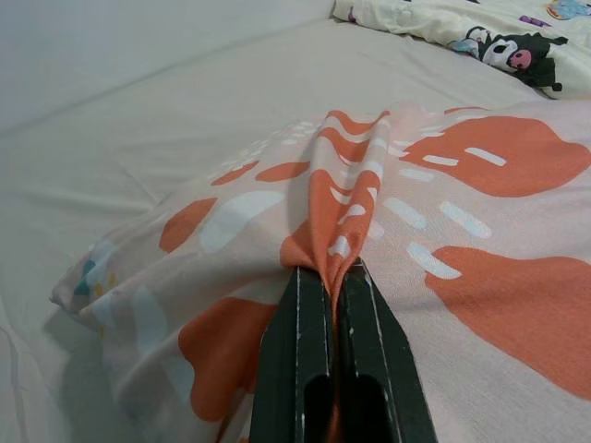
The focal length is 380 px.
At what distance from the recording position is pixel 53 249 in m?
0.483

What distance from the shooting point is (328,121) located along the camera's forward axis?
7.99 inches

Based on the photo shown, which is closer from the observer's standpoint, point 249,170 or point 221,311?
point 221,311

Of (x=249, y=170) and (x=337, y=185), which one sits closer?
(x=337, y=185)

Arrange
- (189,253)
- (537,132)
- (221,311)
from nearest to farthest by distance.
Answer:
(221,311) → (189,253) → (537,132)

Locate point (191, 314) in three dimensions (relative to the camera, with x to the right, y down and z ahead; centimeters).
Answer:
(-3.6, 3.2, 13.4)

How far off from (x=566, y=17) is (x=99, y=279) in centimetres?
130.6

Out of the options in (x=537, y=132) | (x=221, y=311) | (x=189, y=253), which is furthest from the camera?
(x=537, y=132)

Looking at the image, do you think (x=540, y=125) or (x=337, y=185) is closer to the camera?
(x=337, y=185)

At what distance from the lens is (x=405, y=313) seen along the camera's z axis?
0.101m

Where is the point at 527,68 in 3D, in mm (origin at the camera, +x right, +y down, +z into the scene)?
(507, -336, 821)

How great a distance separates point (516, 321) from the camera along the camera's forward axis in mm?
97

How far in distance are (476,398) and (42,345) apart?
397 millimetres

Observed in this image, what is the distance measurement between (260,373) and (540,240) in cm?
9.9

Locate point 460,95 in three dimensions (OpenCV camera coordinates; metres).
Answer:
(0.342, -0.264, 0.782)

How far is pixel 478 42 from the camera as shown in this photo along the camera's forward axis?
883 millimetres

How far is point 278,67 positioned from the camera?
34.08 inches

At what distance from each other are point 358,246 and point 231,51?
94.6cm

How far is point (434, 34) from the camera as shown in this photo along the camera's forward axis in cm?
93.6

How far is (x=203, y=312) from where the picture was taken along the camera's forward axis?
0.125m

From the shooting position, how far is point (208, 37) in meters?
0.892

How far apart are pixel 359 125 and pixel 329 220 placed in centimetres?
10.7

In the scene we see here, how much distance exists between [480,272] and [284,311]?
0.200 feet
